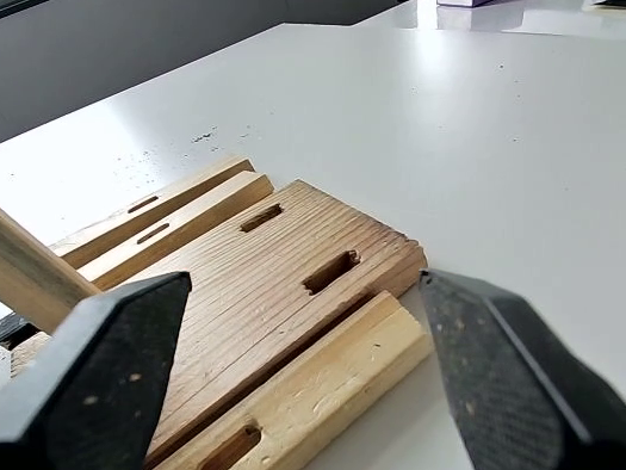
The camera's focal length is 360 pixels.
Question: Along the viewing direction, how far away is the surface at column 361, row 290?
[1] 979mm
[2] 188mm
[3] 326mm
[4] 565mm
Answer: [2]

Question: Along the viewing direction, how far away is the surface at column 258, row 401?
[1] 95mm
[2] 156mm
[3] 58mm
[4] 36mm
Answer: [2]

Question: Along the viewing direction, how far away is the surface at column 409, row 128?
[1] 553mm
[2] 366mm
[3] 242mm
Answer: [2]

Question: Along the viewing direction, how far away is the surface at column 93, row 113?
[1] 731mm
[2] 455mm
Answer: [1]

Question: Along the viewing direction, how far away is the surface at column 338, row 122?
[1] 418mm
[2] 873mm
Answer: [1]

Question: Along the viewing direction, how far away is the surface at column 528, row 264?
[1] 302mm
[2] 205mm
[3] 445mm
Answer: [2]

